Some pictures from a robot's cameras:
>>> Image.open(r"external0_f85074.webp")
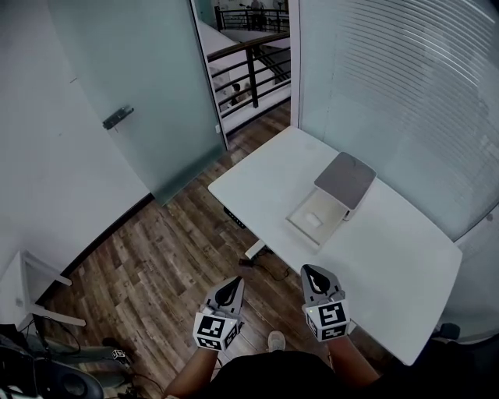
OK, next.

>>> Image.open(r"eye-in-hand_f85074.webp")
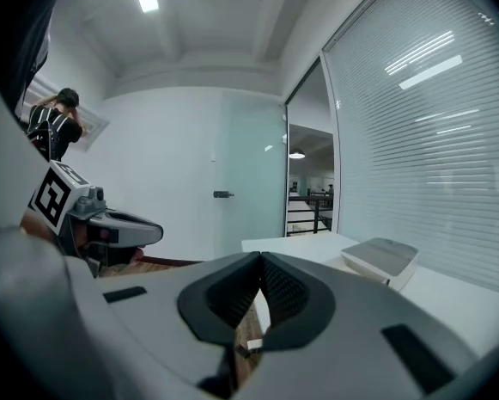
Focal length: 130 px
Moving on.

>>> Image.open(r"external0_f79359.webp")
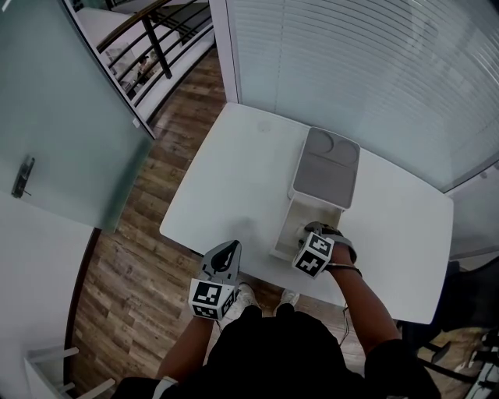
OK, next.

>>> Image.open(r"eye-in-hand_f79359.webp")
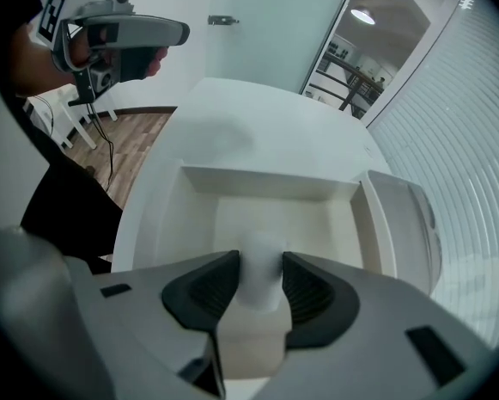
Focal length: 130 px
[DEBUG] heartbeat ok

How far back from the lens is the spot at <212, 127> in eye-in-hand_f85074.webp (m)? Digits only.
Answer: 1.41
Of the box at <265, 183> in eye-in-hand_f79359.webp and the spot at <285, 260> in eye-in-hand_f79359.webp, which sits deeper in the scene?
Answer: box at <265, 183> in eye-in-hand_f79359.webp
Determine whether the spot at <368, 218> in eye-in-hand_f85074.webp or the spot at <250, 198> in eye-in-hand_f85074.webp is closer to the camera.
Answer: spot at <368, 218> in eye-in-hand_f85074.webp
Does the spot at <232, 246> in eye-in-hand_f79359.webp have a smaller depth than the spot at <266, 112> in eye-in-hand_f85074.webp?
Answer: Yes
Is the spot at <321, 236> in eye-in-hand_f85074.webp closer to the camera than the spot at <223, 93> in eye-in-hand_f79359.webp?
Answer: No
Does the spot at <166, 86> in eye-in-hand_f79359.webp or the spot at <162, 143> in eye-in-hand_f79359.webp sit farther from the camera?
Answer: spot at <166, 86> in eye-in-hand_f79359.webp
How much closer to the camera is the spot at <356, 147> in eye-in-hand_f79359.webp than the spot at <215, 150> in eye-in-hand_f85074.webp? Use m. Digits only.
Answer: 1.13
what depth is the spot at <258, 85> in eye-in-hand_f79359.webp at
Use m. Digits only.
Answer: 0.31
